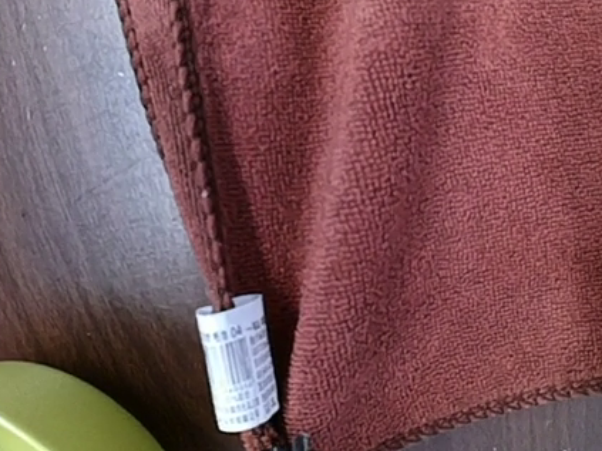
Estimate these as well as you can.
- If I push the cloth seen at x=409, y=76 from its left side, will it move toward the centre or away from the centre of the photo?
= away from the centre
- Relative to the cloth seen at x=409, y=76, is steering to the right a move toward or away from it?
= toward
